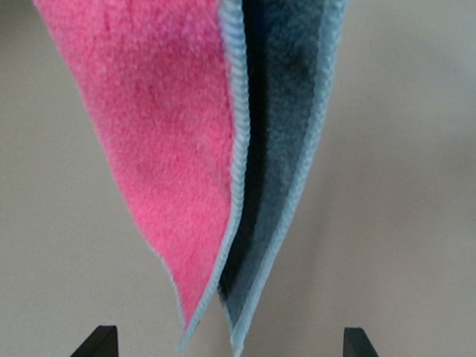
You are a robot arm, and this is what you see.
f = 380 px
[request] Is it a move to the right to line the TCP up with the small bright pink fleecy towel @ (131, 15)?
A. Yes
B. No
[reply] B.
